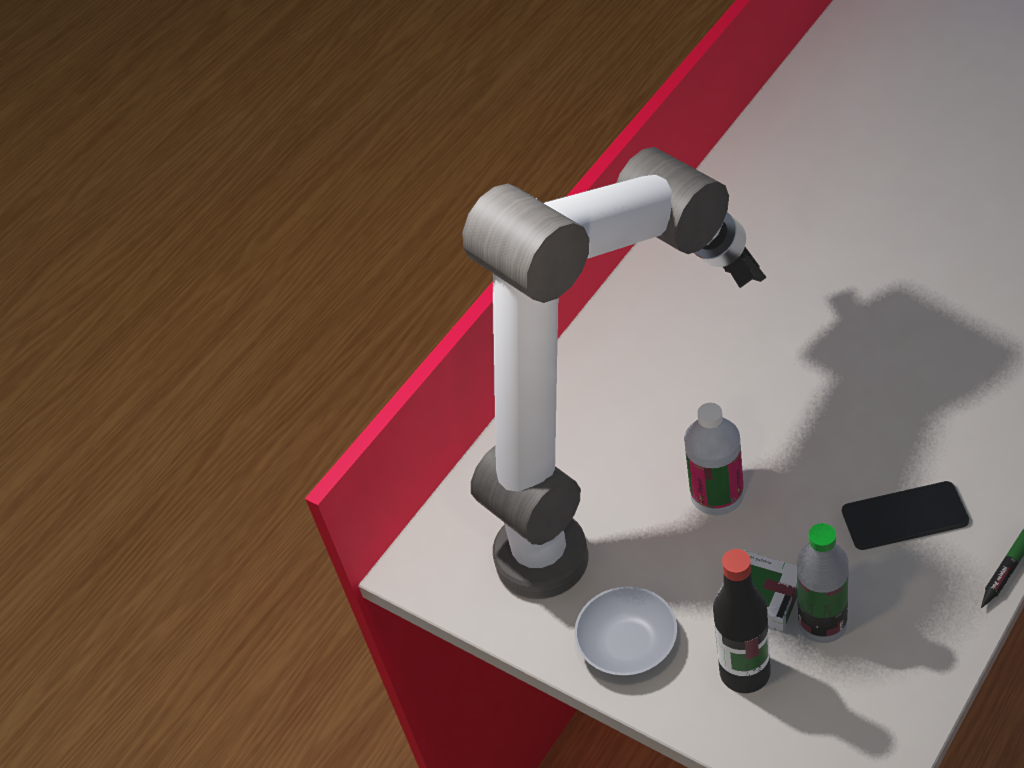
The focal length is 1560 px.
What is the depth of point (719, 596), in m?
1.723
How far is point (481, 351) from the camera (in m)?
2.061
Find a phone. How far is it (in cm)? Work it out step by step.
Position in the image: (905, 515)
Edges: (848, 528), (961, 502)
Span in the image = √((961 − 848)² + (528 − 502)²) = 116 px
Actual span ≈ 14.4 cm
Depth = focal length × actual span ÷ span in the image = 1560 × 14.4 ÷ 116 = 193.7 cm
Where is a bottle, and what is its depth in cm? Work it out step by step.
Position in the image: (714, 462)
Edges: (686, 460), (741, 457)
Span in the image = √((741 − 686)² + (460 − 457)²) = 55 px
Actual span ≈ 6.7 cm
Depth = focal length × actual span ÷ span in the image = 1560 × 6.7 ÷ 55 = 190.0 cm
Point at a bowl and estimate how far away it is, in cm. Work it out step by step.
Position in the image: (625, 630)
Edges: (575, 630), (676, 630)
Span in the image = 676 − 575 = 101 px
Actual span ≈ 12.1 cm
Depth = focal length × actual span ÷ span in the image = 1560 × 12.1 ÷ 101 = 186.9 cm
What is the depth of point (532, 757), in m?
2.705
